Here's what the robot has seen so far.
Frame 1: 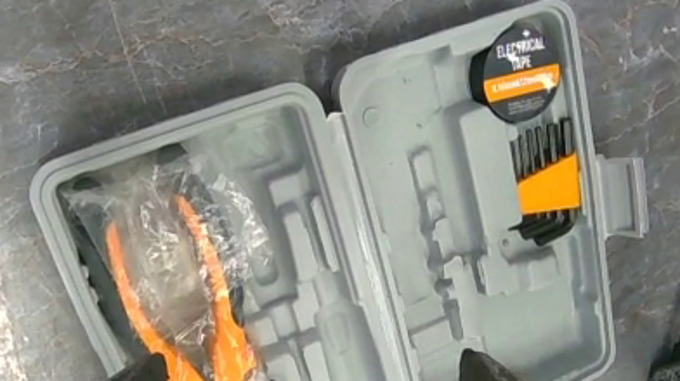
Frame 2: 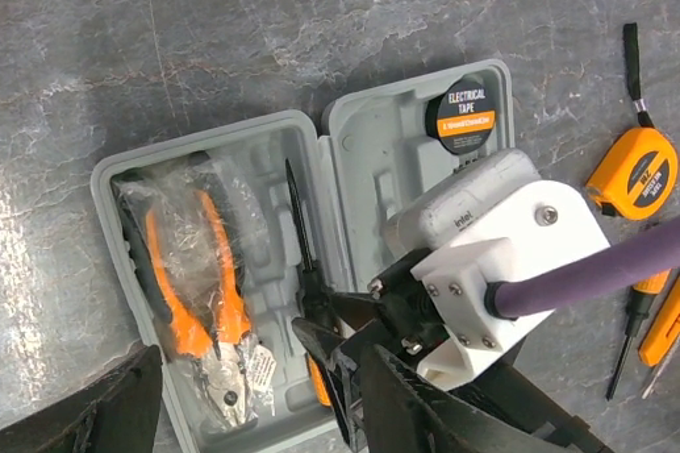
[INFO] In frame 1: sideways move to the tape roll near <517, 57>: right by 0.093 m
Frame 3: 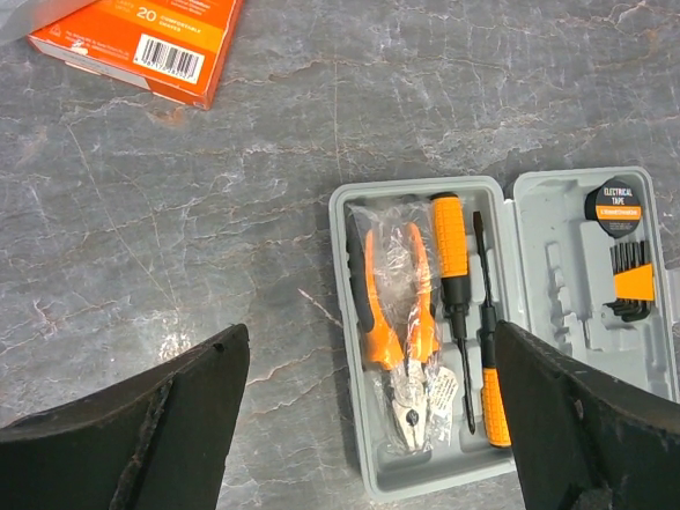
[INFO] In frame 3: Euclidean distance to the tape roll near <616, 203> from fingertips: 0.276 m
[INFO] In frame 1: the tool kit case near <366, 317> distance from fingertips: 0.173 m
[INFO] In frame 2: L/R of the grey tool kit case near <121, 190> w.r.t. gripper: left
